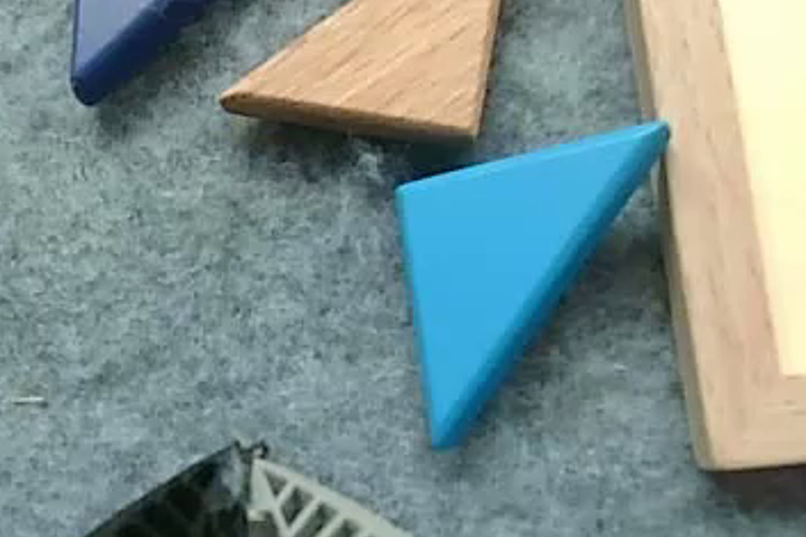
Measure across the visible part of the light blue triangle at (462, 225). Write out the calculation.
True span: about 2.4 cm
Endpoints: (402, 185), (563, 294)
Span in the image = sqrt((563 - 402)^2 + (294 - 185)^2) = 194 px
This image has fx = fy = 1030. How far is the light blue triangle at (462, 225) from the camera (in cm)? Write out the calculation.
Depth = focal length * true span / span in the image = 1030 * 2.4 / 194 = 12.7 cm
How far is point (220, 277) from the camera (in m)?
0.141
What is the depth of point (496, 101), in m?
0.138
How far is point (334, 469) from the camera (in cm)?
13.6
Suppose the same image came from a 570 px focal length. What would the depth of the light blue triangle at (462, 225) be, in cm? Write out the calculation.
Depth = focal length * true span / span in the image = 570 * 2.4 / 194 = 7.1 cm
